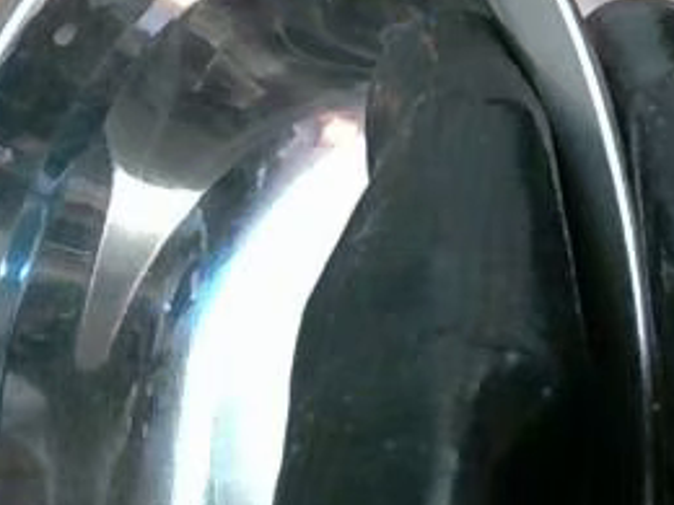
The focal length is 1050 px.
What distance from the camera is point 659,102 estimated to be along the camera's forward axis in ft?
0.230

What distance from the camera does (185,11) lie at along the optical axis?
0.160m

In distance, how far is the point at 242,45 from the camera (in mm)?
162

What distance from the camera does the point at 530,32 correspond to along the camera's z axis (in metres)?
0.076

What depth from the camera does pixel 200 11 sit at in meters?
0.159

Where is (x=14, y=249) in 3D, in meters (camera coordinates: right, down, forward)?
(-0.053, -0.001, 0.182)

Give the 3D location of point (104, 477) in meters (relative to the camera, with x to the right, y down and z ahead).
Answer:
(-0.037, 0.035, 0.180)

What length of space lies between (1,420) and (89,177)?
0.137 feet

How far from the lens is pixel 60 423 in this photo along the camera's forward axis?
0.600 ft

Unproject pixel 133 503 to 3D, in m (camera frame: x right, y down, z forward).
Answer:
(-0.032, 0.039, 0.178)

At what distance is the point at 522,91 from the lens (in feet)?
0.237

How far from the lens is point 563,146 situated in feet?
0.232

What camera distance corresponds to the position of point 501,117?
0.068m
